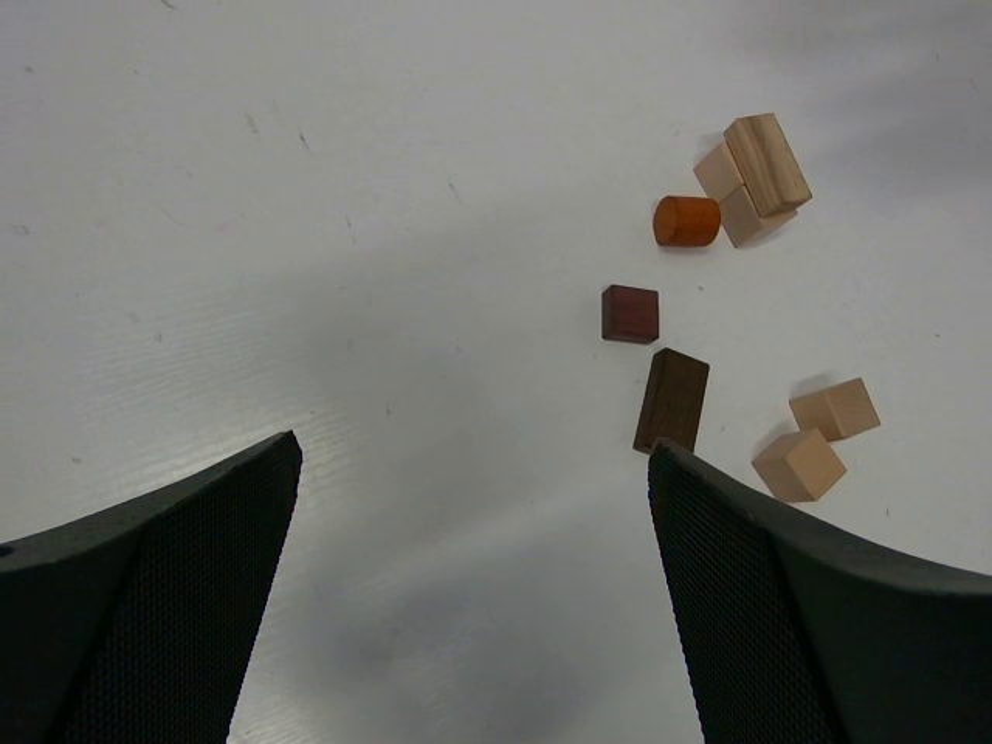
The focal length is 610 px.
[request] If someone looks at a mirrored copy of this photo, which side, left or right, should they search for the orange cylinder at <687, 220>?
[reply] left
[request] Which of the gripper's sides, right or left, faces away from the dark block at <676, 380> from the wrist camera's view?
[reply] left
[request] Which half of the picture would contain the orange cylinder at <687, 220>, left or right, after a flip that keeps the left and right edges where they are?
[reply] right
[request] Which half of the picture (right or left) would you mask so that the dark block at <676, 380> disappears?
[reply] right
